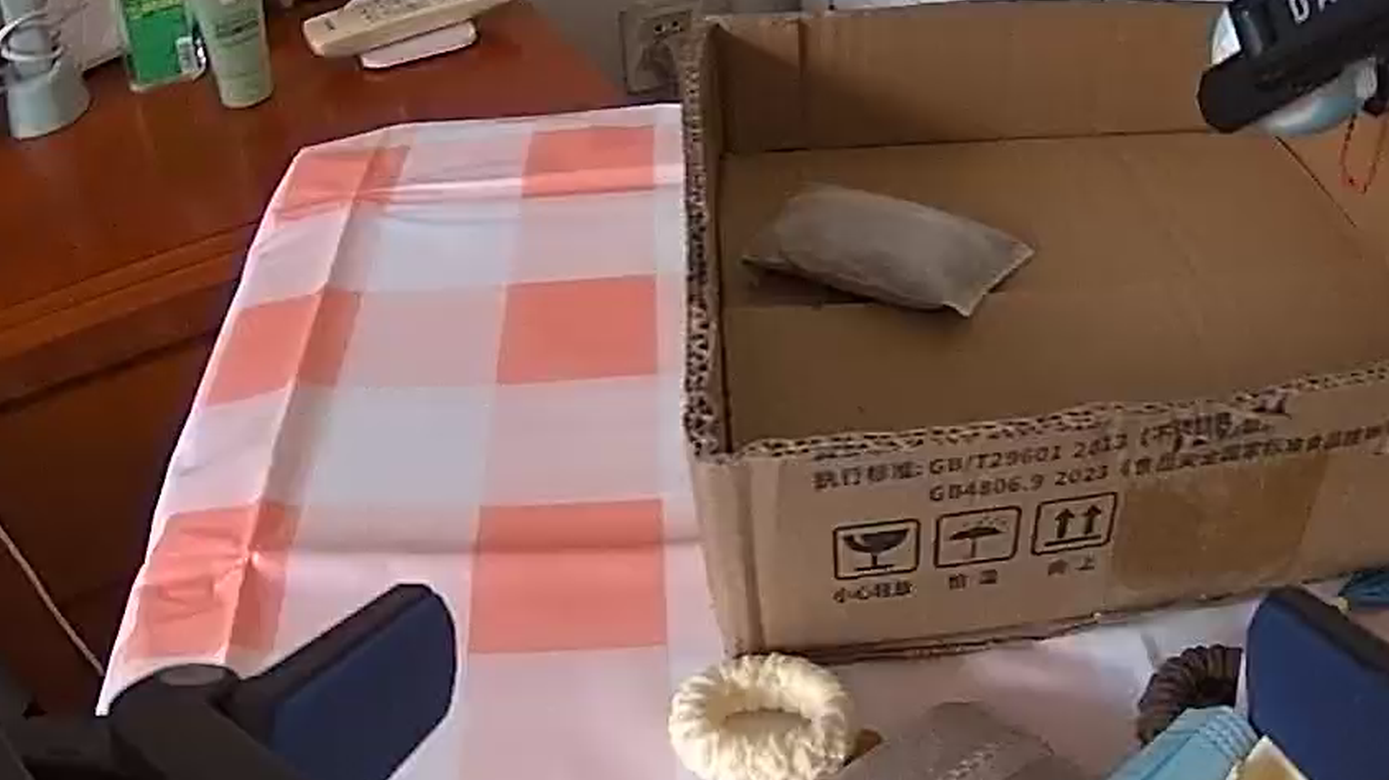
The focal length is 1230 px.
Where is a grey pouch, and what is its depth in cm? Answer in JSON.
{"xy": [886, 247], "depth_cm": 39.8}
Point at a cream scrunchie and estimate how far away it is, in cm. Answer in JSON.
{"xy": [762, 721], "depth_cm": 27.7}
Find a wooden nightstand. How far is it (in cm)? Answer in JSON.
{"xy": [92, 255], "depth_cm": 54.6}
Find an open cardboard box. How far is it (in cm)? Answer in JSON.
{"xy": [1129, 504], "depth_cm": 28.8}
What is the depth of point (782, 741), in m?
0.268
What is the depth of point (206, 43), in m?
0.643
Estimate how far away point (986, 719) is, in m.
0.286
